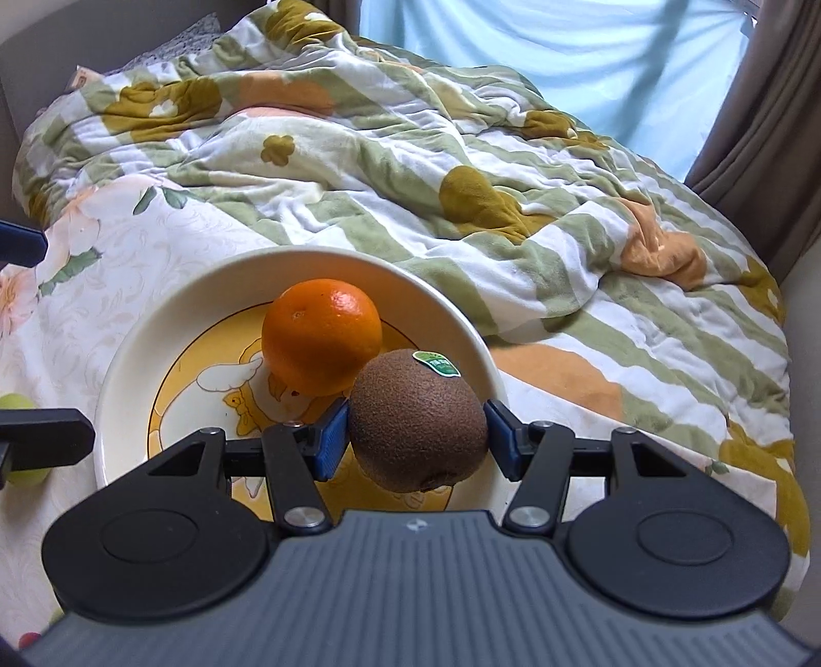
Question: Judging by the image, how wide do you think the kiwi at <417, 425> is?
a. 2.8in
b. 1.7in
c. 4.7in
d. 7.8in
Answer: b. 1.7in

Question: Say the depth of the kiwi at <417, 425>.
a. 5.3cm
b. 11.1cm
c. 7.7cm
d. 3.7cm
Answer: b. 11.1cm

